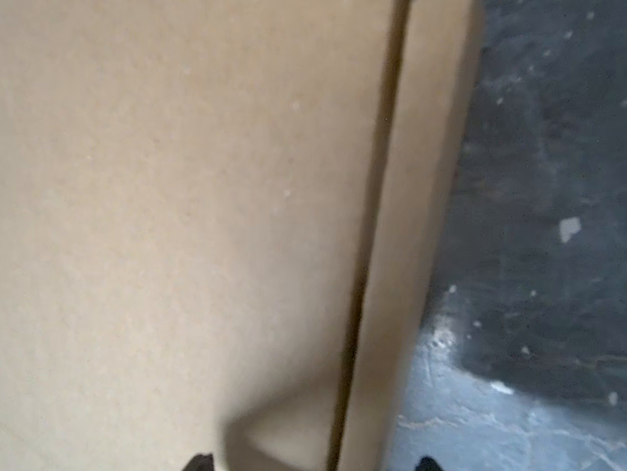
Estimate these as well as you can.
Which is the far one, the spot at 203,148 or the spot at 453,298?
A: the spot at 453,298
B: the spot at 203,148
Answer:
A
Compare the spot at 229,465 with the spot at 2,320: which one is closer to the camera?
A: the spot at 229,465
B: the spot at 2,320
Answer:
A
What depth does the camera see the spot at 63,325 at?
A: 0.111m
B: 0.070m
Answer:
A
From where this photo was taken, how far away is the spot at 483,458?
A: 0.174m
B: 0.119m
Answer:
B
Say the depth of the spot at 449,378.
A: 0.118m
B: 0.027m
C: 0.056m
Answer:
A
